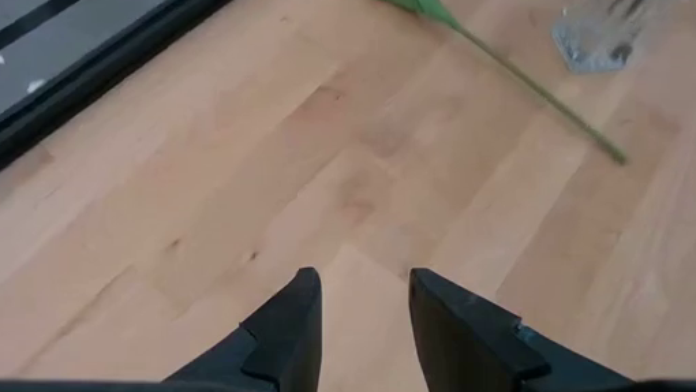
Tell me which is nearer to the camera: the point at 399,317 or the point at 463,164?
the point at 399,317

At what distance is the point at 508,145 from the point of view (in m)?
0.340

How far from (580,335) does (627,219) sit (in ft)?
0.319

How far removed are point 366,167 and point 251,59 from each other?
12.8 cm

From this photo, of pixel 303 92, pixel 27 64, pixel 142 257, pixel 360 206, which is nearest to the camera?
pixel 142 257

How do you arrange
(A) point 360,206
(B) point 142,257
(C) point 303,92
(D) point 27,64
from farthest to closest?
(D) point 27,64, (C) point 303,92, (A) point 360,206, (B) point 142,257

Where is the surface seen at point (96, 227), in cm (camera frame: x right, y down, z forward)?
(-16.3, 2.0, 27.6)

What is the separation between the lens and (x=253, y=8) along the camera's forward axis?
0.373 meters

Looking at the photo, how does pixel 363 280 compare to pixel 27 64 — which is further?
pixel 27 64

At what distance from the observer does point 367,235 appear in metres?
0.295

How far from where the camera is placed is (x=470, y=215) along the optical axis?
1.018 feet

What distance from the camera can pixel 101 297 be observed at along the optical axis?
0.257 meters

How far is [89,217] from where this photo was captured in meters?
0.278

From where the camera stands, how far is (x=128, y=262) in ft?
0.881

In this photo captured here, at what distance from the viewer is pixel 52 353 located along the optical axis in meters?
0.240

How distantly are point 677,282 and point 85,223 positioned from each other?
39.5 centimetres

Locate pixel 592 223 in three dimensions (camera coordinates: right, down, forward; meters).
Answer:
(0.172, 0.020, 0.318)

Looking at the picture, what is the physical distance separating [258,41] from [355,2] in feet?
0.310

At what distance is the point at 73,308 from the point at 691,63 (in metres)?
0.516

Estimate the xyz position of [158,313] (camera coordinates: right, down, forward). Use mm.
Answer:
(-114, 71, 257)

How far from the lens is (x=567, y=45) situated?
0.389 m

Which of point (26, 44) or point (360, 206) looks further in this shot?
point (26, 44)
